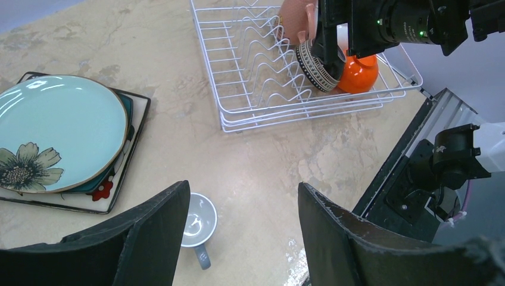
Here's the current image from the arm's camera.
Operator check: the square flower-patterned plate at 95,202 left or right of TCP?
Left
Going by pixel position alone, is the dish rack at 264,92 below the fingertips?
No
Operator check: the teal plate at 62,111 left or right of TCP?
Left
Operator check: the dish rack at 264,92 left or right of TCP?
Right
